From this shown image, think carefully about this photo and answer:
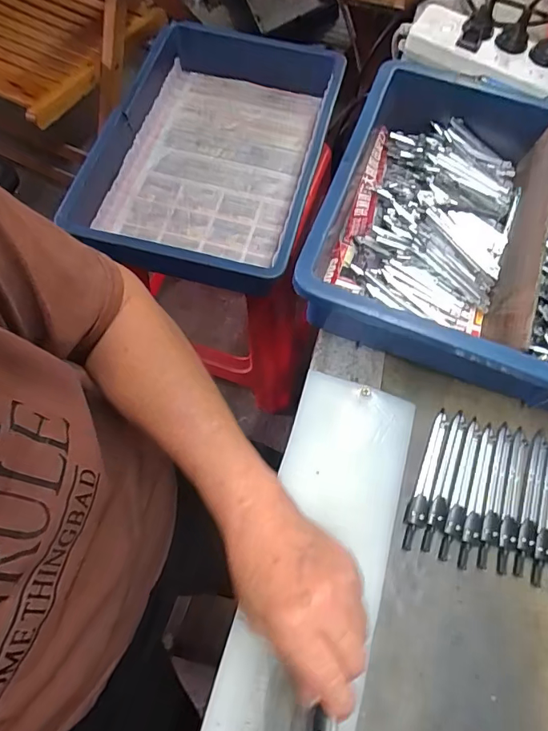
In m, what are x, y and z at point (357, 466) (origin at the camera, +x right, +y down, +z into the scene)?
(0.065, 0.078, 0.362)

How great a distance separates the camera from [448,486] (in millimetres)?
360

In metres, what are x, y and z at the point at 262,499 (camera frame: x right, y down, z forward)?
(-0.007, 0.085, 0.293)

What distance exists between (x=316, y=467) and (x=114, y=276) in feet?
0.668

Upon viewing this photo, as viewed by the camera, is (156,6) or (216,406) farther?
(156,6)

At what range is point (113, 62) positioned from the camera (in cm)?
94.8

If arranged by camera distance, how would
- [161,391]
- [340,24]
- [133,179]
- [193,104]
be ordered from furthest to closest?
[340,24] > [193,104] > [133,179] > [161,391]

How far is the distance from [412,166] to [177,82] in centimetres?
44.4

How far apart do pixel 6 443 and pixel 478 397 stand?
350 mm

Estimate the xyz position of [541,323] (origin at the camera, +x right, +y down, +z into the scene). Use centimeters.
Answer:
(21.9, -3.4, 38.0)

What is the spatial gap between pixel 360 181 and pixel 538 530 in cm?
35.4

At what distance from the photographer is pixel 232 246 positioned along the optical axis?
2.073ft

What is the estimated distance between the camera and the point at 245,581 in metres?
0.271

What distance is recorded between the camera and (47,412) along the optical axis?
0.254 m

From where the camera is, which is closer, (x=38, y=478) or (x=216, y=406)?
(x=38, y=478)

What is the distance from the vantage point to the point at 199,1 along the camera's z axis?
137.5 centimetres

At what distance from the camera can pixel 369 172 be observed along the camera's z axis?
1.564 ft

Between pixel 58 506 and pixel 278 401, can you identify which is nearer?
pixel 58 506

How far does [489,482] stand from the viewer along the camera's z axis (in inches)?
14.28

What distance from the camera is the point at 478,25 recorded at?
0.499 meters

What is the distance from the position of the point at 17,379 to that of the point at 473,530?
323 millimetres

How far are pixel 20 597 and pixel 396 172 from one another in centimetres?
47.1

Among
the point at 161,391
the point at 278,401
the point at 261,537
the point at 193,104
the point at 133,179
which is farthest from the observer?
the point at 278,401
